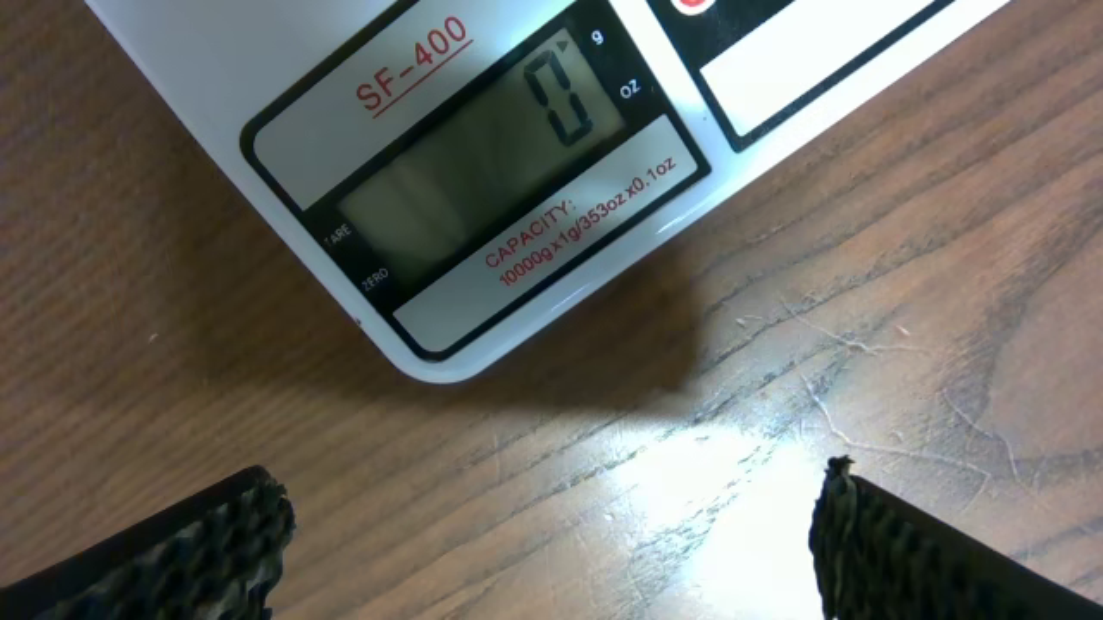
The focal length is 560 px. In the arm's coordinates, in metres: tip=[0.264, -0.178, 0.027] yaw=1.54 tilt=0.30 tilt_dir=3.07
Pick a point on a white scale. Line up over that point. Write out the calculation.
White scale: at (473, 145)
Where the gripper would land: (549, 428)
Gap right in the image: about -0.014 m
Gap up in the image: about 0.063 m
Image right, in the arm's axes = (cos(yaw), sin(yaw)) = (cos(1.54), sin(1.54)) = (0.031, 1.000)
Image up, in the arm's axes = (-sin(yaw), cos(yaw)) = (-1.000, 0.031)
Move = gap right * image right + gap up * image up = -0.014 * (0.031, 1.000) + 0.063 * (-1.000, 0.031) = (-0.063, -0.012) m
Goal = tip + move = (0.264, -0.178) + (-0.063, -0.012) = (0.201, -0.190) m
Distance to move = sqrt((-0.063)^2 + (-0.012)^2) = 0.064 m
Lined up already (within 0.02 m)? 0.064 >= 0.02, so no
